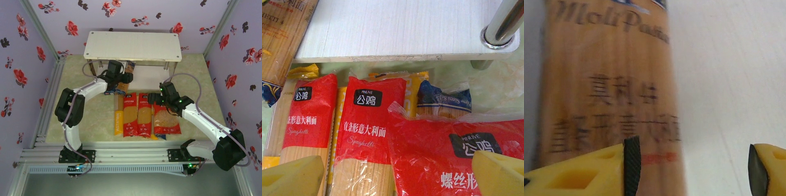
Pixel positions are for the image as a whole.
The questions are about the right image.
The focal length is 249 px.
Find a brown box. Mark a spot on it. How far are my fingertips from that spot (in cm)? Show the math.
Where the fingertips would meet: pixel (694, 139), depth ≈ 9.5 cm
Brown box: pixel (606, 75), depth ≈ 12.4 cm
Ahead = object depth - fingertip depth = 12.4 - 9.5 = 2.9 cm
Right of the fingertips ≈ -4.4 cm
Down from the fingertips ≈ -2.3 cm
Total distance = sqrt(ahead^2 + right^2 + down^2) = sqrt(2.9^2 + (-4.4)^2 + (-2.3)^2) = 5.7 cm
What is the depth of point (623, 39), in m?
0.137
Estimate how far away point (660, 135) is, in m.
0.127
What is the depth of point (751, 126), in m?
0.173
